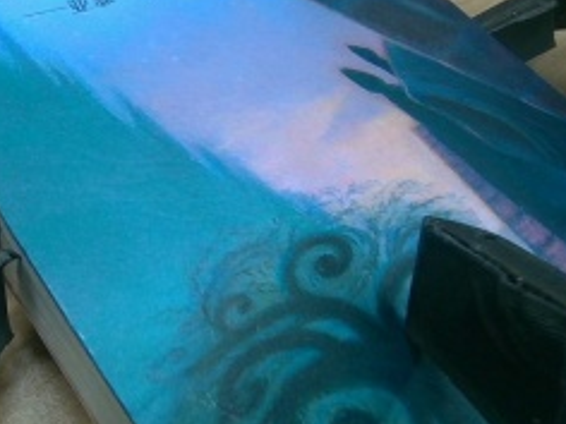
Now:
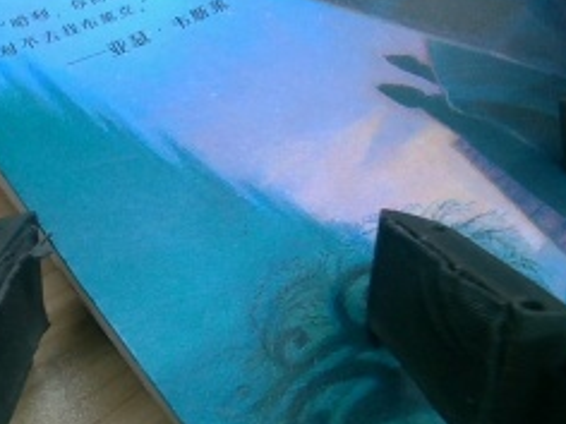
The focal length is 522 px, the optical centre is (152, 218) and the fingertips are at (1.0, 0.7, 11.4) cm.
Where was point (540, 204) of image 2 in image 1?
[496, 192]
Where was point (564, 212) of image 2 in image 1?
[519, 202]
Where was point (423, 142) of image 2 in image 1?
[384, 124]
